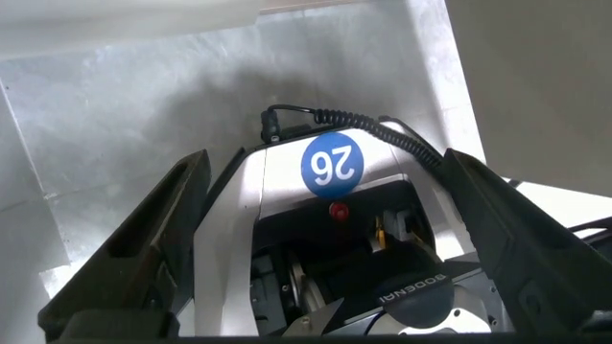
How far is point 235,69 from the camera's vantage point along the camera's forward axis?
632 millimetres

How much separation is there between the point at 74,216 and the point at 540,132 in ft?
2.885

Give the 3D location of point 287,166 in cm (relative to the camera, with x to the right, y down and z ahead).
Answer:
(-2.6, -0.8, 44.4)

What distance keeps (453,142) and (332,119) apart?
0.498m

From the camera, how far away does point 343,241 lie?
1.650ft

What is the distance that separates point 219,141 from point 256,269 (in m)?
0.286

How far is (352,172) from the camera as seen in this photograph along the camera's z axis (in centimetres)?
47.2

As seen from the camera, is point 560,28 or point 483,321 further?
point 560,28

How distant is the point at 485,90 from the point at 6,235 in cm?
86.4

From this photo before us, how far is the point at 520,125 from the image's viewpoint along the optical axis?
0.586 meters

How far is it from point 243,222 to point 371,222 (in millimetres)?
204

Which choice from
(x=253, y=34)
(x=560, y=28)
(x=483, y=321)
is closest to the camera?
(x=483, y=321)

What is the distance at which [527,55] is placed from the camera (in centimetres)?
51.9

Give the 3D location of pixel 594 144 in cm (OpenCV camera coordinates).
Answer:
(44.8, -4.3, 48.0)

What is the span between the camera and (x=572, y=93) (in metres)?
0.480

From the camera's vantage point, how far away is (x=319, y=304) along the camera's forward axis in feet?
1.155

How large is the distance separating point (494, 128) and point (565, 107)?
5.99 inches

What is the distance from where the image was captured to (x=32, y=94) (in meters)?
0.536

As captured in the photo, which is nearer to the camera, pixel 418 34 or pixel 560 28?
pixel 560 28

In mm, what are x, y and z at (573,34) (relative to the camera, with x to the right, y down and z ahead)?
(386, -198, 448)

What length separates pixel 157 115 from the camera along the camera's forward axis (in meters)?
0.602

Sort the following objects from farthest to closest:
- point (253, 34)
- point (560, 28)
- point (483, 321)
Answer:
point (253, 34)
point (560, 28)
point (483, 321)

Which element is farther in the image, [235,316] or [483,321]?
[235,316]
